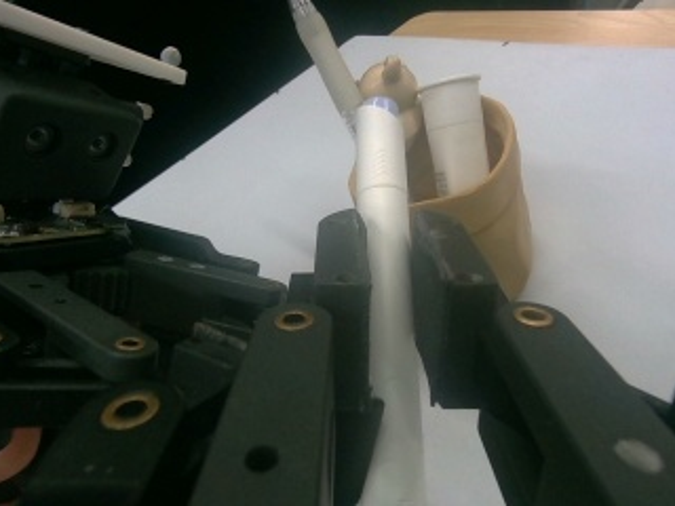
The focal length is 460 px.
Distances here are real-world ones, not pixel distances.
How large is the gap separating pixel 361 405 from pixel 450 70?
0.38 m

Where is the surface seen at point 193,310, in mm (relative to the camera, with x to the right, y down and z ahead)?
(-43, 17, 139)

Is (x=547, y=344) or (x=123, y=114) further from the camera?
(x=123, y=114)

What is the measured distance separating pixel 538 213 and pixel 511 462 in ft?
0.65

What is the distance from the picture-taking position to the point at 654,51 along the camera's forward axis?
12.03 inches

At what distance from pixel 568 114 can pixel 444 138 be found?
0.16m

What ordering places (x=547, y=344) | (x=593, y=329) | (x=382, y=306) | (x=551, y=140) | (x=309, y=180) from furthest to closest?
(x=309, y=180) > (x=551, y=140) > (x=593, y=329) > (x=382, y=306) > (x=547, y=344)

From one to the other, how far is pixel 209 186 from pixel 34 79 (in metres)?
0.26

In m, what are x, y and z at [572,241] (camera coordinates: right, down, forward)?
(0.116, -0.006, 0.221)

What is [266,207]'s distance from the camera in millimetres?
340

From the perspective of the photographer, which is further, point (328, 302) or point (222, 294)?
point (222, 294)

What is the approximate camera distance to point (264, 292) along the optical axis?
136 millimetres

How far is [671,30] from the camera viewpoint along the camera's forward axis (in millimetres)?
351

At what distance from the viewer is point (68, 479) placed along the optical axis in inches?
1.84

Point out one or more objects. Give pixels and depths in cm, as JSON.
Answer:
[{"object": "tan cup", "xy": [494, 207], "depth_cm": 16.5}, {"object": "white pen", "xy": [384, 180], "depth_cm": 9.6}]

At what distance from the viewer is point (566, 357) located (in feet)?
0.20

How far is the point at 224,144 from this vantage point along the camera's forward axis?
0.44 m

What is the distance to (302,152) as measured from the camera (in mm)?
379
